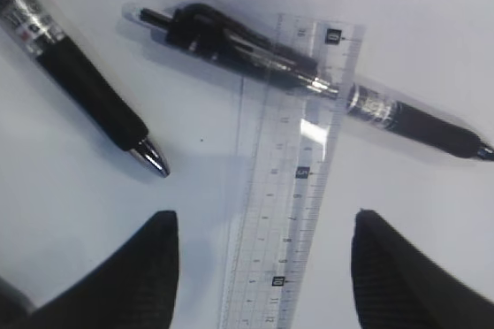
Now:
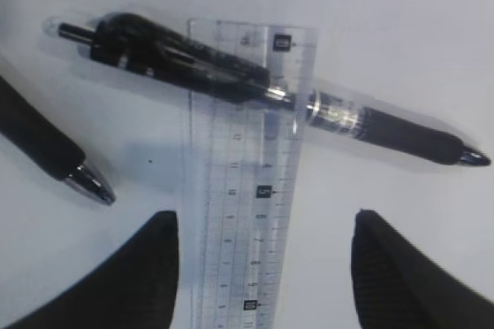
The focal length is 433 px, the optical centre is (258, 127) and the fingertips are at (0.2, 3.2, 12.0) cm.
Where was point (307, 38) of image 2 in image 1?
[354, 33]
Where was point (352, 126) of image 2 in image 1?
[384, 117]
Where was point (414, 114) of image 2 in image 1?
[439, 110]
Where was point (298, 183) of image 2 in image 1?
[333, 167]
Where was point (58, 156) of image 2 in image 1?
[125, 129]
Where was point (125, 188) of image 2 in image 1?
[179, 163]
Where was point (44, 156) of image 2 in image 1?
[115, 128]
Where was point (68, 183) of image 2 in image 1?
[132, 154]
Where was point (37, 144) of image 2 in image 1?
[110, 116]
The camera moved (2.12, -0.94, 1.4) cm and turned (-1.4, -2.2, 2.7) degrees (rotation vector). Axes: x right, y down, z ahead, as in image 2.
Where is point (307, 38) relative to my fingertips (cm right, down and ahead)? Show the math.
In image 1: (354, 33)
Lens distortion: small
Without the rotation = (354, 33) rotated by (1.4, 2.2, -2.7) degrees = (367, 16)
Shift in x = 367 - 307 = 60 px
Pixels from centre = 367 - 258 = 109 px
Depth = (focal length * move right - pixels from centre * move ahead) / shift = (433 * 2.12 - 109 * 1.4) / 60 = (917.96 - 152.6) / 60 = 765.36 / 60 = 12.8 cm
Right of the camera = (x - centre x) * depth / focal length = (307 - 258) * 12.8 / 433 = 1.4 cm
Down from the camera = (y - centre y) * depth / focal length = (38 - 127) * 12.8 / 433 = -2.6 cm
Offset = (right, down, depth) - fingertips = (1.4, -2.6, 12.8) - (0.2, 3.2, 12.0) = (1.2, -5.8, 0.8) cm
Would the fingertips close on that exact spot? no
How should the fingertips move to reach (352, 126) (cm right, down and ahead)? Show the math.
In image 1: (384, 117)
Lens distortion: small
Without the rotation = (384, 117) rotated by (1.4, 2.2, -2.7) degrees = (402, 100)
Shift in x = 402 - 352 = 50 px
Pixels from centre = 402 - 258 = 144 px
Depth = (focal length * move right - pixels from centre * move ahead) / shift = (433 * 2.12 - 144 * 1.4) / 50 = (917.96 - 201.6) / 50 = 716.36 / 50 = 14.3 cm
Right of the camera = (x - centre x) * depth / focal length = (352 - 258) * 14.3 / 433 = 3.1 cm
Down from the camera = (y - centre y) * depth / focal length = (126 - 127) * 14.3 / 433 = 0.0 cm
Offset = (right, down, depth) - fingertips = (3.1, 0.0, 14.3) - (0.2, 3.2, 12.0) = (2.9, -3.2, 2.3) cm
Would the fingertips close on that exact spot? no
